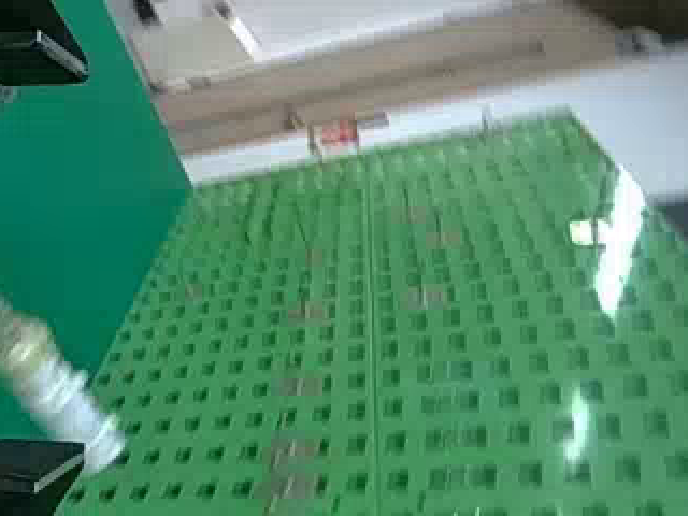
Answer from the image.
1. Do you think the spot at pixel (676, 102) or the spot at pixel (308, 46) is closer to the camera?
The spot at pixel (676, 102)
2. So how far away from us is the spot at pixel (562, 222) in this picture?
85.2 cm
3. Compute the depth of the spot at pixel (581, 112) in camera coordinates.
132.4 cm
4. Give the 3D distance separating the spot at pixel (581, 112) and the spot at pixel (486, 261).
77.2 cm
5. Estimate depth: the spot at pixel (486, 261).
81.5 cm
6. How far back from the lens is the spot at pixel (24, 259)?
68.7 cm
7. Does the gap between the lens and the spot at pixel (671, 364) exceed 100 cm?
No
